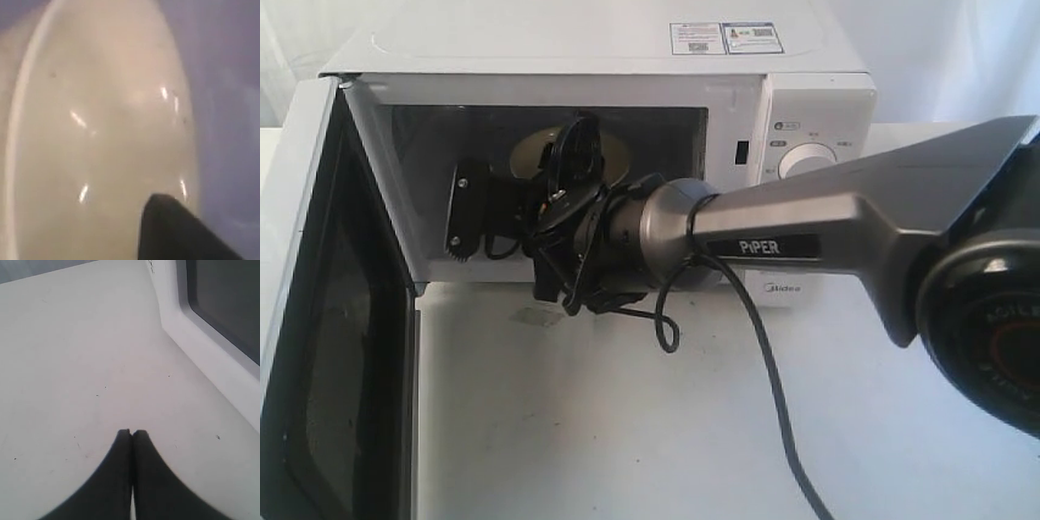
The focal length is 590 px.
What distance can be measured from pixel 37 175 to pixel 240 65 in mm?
205

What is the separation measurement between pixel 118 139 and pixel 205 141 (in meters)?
0.185

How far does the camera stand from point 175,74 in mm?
203

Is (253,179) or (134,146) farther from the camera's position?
(253,179)

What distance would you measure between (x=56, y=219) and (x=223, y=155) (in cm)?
20.8

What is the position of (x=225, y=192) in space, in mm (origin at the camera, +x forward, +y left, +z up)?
(386, -58, -38)

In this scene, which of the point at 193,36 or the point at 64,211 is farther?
the point at 193,36

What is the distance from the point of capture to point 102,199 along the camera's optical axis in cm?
20.0

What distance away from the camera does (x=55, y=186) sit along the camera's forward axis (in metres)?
0.190

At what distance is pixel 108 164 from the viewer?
0.201m

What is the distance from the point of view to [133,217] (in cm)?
20.3

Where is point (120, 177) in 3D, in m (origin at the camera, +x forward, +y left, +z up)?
(0.203, 0.003, -0.016)

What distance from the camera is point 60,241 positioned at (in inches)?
7.34

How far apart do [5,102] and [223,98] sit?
0.261 meters

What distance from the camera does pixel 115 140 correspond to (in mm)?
201

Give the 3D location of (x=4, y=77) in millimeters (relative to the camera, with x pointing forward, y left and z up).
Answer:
(124, 27, 11)

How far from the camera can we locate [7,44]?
0.436 feet

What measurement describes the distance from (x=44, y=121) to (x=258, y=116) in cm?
20.6

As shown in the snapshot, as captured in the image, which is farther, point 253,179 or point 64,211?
point 253,179

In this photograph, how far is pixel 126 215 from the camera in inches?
7.98

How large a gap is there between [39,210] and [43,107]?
0.105 ft
